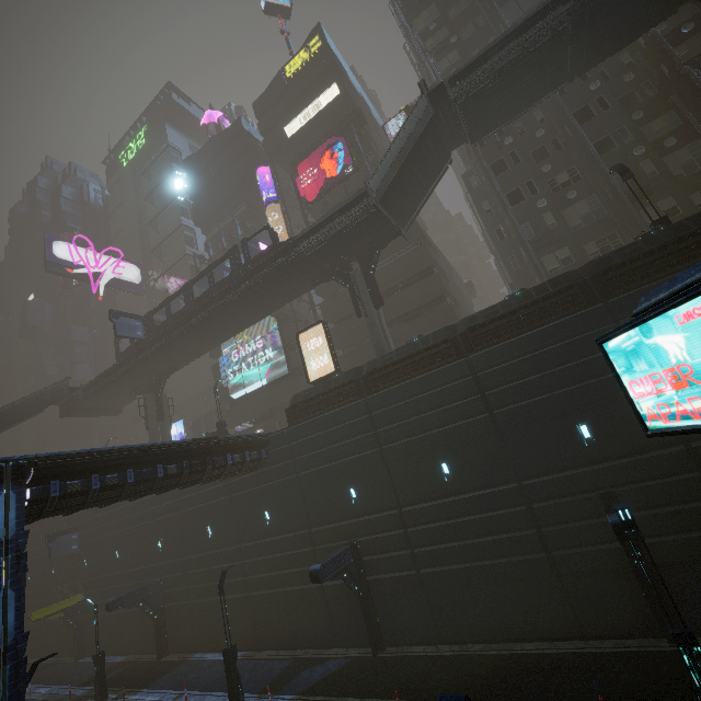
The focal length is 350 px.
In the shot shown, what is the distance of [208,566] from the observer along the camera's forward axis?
2441 centimetres

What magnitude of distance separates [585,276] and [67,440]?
81461mm

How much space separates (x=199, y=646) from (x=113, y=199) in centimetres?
8027

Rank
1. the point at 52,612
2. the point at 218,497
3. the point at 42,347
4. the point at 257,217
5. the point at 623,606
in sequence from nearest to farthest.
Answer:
the point at 623,606 < the point at 218,497 < the point at 52,612 < the point at 257,217 < the point at 42,347

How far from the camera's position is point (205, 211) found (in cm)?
4772

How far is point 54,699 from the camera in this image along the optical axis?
23219mm

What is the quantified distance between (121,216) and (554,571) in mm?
85008

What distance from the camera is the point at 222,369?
41.6 meters

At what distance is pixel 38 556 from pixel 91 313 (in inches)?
1913

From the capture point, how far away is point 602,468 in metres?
13.9

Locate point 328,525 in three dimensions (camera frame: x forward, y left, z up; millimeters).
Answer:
(20016, 1282, -9977)

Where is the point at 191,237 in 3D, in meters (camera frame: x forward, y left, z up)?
(59.75, 27.17, 19.33)

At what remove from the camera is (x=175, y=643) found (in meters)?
25.1

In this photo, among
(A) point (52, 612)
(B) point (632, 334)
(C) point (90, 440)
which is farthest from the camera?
(C) point (90, 440)

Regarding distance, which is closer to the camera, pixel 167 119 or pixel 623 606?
pixel 623 606

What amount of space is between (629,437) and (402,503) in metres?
10.3

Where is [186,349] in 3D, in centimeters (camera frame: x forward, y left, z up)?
(3359, 1569, 5)

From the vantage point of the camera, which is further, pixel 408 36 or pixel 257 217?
pixel 257 217

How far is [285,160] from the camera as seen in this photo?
4428cm

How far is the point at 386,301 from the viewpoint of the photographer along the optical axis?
31.8 m

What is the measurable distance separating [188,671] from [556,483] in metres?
24.0

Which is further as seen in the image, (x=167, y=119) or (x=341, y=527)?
(x=167, y=119)

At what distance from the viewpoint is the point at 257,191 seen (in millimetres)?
47156
